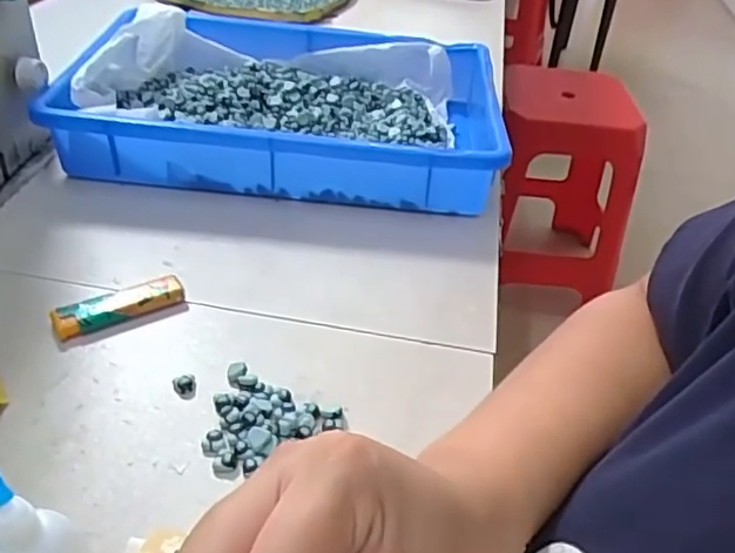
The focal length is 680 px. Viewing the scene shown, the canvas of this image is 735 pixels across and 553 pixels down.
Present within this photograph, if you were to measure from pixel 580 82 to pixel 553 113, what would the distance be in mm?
222

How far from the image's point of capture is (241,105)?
625 mm

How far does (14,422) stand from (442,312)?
0.26 metres

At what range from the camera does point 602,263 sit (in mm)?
1665

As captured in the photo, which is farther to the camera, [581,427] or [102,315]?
[102,315]

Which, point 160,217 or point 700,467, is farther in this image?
point 160,217

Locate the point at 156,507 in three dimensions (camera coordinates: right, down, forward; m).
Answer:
(-0.103, 0.113, 0.333)

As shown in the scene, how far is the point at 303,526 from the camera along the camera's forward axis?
0.552 ft

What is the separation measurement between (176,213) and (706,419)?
1.387 feet

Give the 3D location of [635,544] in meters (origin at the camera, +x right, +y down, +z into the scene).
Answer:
(0.083, 0.082, 0.206)

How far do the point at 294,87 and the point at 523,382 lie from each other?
0.45 meters

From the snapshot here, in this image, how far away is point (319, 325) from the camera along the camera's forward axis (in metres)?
0.44

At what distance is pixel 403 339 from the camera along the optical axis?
441 mm

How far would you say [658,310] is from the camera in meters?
0.32

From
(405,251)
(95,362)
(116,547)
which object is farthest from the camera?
(405,251)

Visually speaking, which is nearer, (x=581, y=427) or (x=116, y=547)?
(x=581, y=427)

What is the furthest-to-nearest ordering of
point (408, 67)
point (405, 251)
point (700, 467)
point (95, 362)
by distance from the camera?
point (408, 67) → point (405, 251) → point (95, 362) → point (700, 467)

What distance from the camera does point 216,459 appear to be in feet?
1.16

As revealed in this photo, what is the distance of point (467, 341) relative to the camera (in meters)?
0.44

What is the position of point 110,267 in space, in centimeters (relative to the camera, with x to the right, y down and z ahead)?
(-17.8, -0.6, 47.7)

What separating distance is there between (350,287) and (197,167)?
6.53 inches

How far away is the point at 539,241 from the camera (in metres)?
2.05

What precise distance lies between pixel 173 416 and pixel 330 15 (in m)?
0.69
